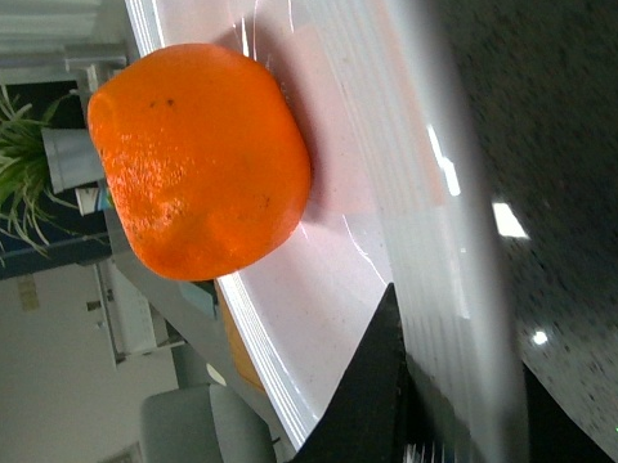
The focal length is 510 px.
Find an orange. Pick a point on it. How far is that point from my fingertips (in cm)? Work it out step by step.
Where the fingertips would meet: at (409, 298), depth ~ 10.0 cm
Orange: at (195, 133), depth ~ 13.8 cm
Forward = object depth - fingertip depth = 13.8 - 10.0 = 3.8 cm
Right of the fingertips ~ -5.5 cm
Down from the fingertips ~ -3.6 cm
Total distance = sqrt(forward**2 + right**2 + down**2) = sqrt(3.8**2 + (-5.5)**2 + (-3.6)**2) = 7.6 cm
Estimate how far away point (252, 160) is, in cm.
14.3
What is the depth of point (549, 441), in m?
0.06
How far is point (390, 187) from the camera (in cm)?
6.8
